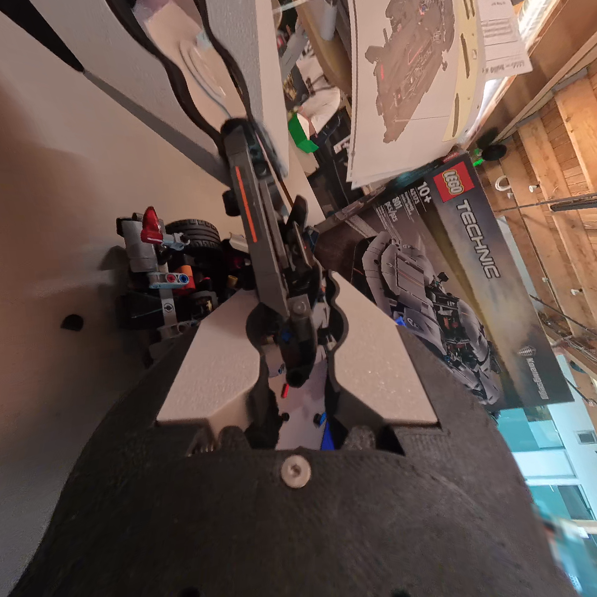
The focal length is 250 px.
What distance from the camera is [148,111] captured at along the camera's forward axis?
0.284 ft

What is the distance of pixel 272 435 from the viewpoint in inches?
8.50

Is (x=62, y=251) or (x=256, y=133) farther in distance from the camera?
(x=62, y=251)

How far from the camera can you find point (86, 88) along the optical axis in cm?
19.2

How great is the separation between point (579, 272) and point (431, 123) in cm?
619.7

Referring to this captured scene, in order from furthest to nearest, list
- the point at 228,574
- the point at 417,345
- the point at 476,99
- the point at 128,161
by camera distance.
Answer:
the point at 476,99 > the point at 128,161 > the point at 417,345 > the point at 228,574

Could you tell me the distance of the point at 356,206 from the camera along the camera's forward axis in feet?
1.465

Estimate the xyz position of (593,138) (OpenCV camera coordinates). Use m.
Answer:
(3.575, -1.941, 3.033)

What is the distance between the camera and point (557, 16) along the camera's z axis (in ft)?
5.154

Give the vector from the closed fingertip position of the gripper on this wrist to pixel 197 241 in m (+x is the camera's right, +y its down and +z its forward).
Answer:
(-0.068, -0.023, 0.014)

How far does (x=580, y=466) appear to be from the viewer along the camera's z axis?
4610 mm

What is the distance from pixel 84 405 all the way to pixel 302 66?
254.9 centimetres

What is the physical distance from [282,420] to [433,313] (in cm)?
30.2

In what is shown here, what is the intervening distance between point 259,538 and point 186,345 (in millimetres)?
57

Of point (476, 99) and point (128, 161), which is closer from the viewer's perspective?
point (128, 161)

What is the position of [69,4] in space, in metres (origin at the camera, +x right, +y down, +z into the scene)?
(-0.065, -0.084, 0.072)

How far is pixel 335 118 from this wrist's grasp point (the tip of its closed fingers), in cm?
305.1

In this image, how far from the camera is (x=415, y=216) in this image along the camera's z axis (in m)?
0.384

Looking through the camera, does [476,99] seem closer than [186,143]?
No

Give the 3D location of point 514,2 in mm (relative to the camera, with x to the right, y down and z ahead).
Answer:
(291, -398, 337)

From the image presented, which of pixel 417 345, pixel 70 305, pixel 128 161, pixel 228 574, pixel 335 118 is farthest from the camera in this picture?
pixel 335 118

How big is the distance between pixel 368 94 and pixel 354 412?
30.4 cm

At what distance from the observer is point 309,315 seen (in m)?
0.086

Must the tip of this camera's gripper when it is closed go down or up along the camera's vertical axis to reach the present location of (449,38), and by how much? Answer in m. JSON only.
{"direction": "up", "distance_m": 0.268}

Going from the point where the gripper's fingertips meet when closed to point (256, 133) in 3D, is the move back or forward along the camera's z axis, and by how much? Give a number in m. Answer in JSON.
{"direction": "back", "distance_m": 0.054}

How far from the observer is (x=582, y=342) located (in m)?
4.949

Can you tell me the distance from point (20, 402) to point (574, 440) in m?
7.720
